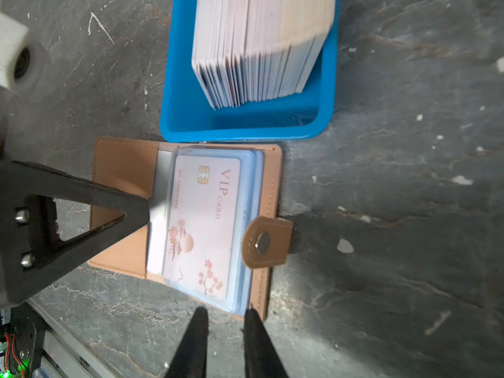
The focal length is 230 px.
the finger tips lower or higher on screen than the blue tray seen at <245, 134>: lower
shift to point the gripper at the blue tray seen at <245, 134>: right 1 cm, then up 6 cm
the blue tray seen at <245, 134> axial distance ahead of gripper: 5 cm
